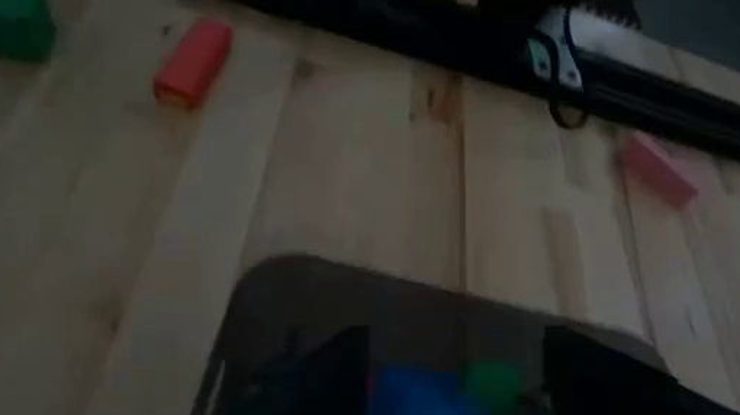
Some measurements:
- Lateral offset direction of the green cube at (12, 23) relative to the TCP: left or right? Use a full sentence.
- Aligning the TCP with the green cube at (12, 23) requires a shift to the left.
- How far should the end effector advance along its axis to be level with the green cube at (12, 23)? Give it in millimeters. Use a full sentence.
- Measured along the approach axis, the fingertips are short of the green cube at (12, 23) by 199 mm.
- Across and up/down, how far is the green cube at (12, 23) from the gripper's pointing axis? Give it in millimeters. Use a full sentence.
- The gripper should go 240 mm to the left and 90 mm up.
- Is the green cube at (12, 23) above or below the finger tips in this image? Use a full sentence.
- In the image, the green cube at (12, 23) is above the finger tips.
